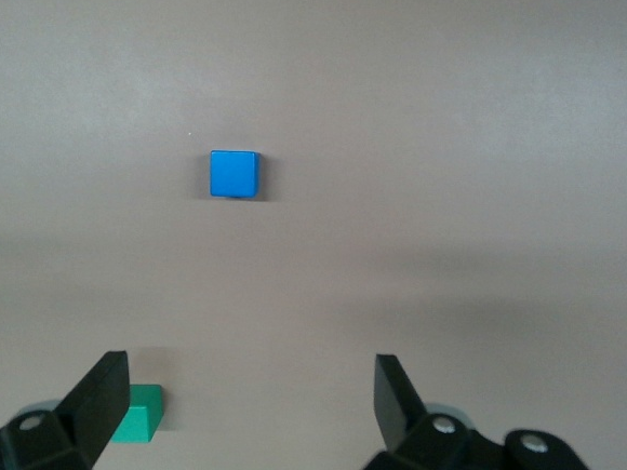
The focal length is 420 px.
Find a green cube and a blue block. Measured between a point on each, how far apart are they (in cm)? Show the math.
Green cube: pixel (141, 421), depth ≈ 49.4 cm
Blue block: pixel (234, 168), depth ≈ 45.3 cm
Difference in the image plane ≈ 31.9 cm
Depth difference = 49.4 - 45.3 = 4.1 cm
Straight-line distance = √(difference in the image plane² + depth difference²) = √(31.9² + 4.1²) = 32.2 cm
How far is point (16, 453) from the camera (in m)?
0.09
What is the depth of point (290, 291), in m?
0.52
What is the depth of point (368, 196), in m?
0.51
